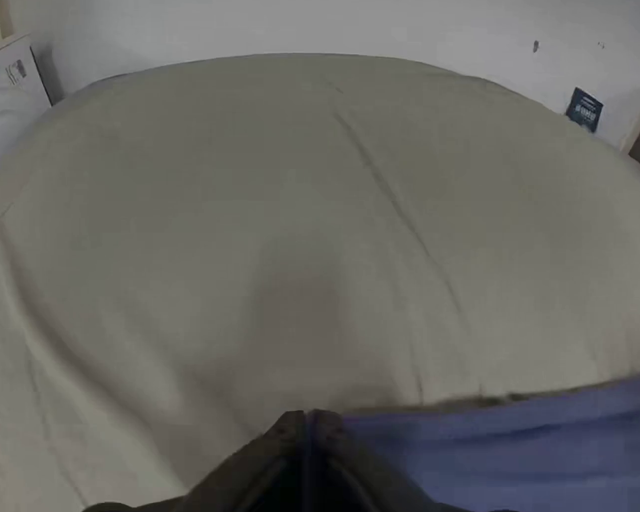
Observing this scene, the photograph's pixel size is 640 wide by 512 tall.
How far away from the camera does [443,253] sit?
0.18m

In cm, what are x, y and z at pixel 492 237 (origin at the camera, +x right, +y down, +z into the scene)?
(13.4, -1.8, 19.5)

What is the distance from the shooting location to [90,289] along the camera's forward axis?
0.516 ft

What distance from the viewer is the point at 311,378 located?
0.419ft

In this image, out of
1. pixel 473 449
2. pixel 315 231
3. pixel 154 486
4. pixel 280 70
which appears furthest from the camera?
pixel 280 70

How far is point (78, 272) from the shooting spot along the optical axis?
0.17 meters

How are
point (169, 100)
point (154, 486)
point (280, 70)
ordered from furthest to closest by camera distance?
point (280, 70), point (169, 100), point (154, 486)

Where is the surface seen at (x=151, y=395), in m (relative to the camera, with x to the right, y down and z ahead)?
(-0.088, 0.070, 0.116)

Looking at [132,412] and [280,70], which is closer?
[132,412]

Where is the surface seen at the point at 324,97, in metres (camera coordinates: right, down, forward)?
(0.008, -0.235, 0.378)

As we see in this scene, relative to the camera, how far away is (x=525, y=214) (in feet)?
0.72

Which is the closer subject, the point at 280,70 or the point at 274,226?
the point at 274,226

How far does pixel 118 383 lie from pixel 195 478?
0.07 m

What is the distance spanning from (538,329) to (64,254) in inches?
14.61

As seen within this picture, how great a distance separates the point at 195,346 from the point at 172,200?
0.448ft

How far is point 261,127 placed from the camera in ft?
0.98

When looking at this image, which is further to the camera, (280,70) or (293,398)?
(280,70)

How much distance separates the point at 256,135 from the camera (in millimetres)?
285

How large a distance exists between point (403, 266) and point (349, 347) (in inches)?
2.58

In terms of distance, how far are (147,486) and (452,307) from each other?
19.4 centimetres

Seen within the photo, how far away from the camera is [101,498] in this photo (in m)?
0.08

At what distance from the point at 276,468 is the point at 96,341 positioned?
144 millimetres

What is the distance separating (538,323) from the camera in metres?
0.15
